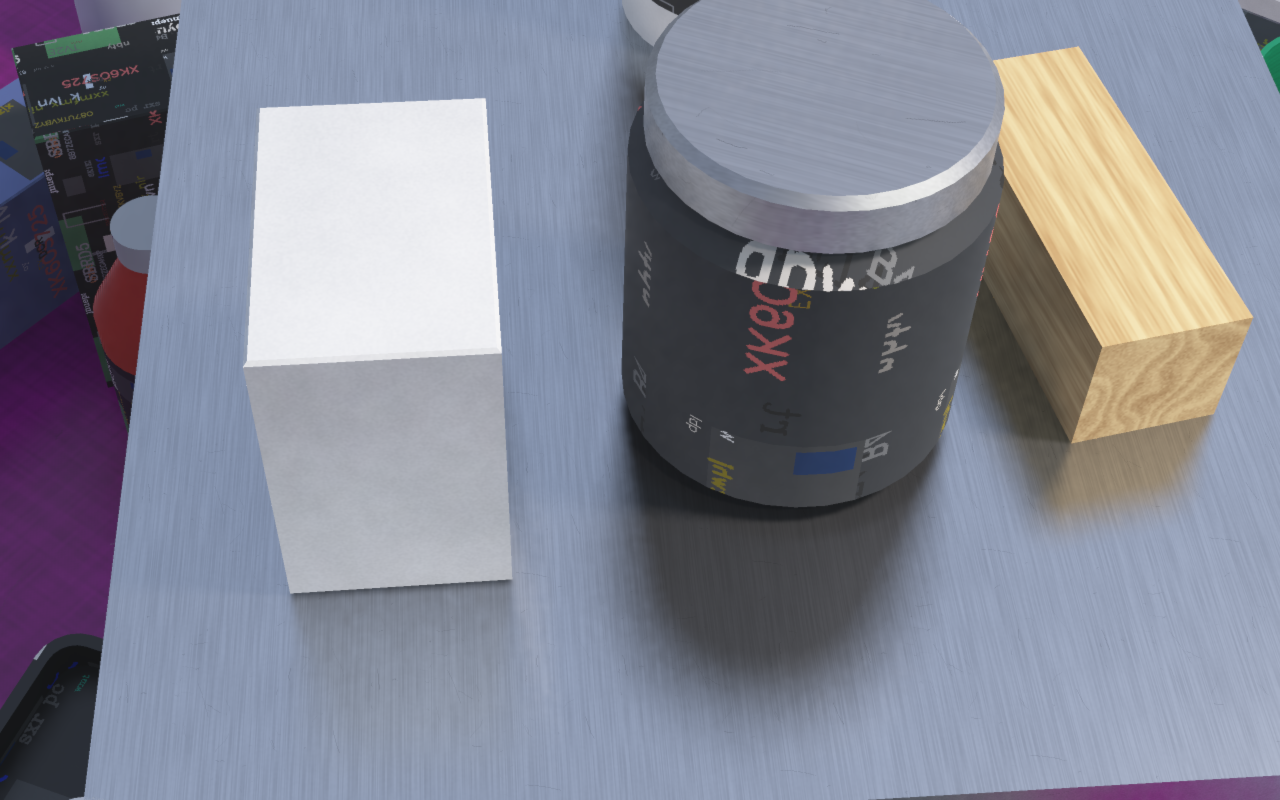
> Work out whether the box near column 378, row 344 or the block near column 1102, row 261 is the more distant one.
Farther: the block
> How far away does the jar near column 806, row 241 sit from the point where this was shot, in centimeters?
I'd say 35.0 cm.
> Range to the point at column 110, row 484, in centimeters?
Roughly 82.4 cm from the viewpoint.
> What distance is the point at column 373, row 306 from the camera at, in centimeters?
That's 35.0 cm.
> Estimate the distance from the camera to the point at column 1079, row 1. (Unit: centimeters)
That's 53.3 cm.
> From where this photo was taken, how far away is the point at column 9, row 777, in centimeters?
Maybe 72.8 cm.
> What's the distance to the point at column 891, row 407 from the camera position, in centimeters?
Roughly 38.9 cm from the viewpoint.
